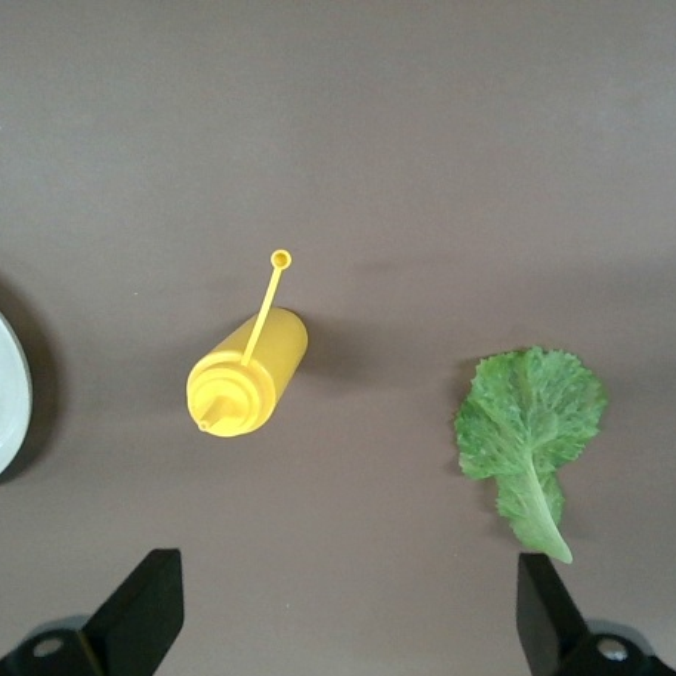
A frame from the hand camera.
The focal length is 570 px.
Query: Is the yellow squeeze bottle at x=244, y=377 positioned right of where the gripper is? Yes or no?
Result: No.
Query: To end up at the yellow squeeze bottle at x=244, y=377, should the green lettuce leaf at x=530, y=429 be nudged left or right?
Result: Left.
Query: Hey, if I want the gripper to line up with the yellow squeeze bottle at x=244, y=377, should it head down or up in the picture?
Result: Up.
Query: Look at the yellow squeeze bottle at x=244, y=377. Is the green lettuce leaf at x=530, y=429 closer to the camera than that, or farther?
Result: Farther.
